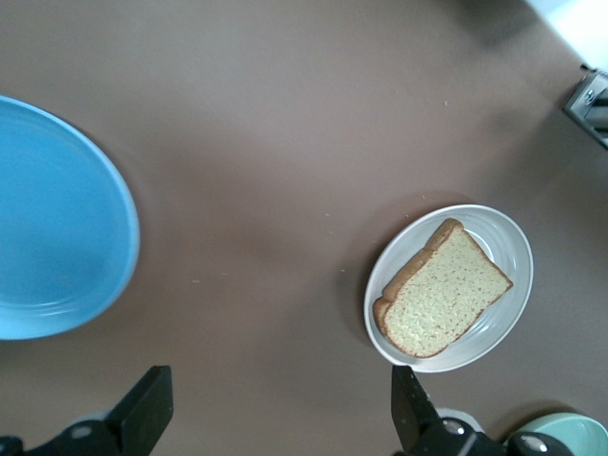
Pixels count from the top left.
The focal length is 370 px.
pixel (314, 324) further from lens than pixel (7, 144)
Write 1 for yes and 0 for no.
1
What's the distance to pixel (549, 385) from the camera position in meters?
Maybe 0.505 m.
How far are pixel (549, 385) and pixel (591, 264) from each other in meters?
My estimate is 0.181 m.
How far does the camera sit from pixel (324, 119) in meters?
About 0.338 m.
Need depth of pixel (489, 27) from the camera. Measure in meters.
It's 0.343 m away.
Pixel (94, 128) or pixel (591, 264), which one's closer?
Pixel (94, 128), I think.
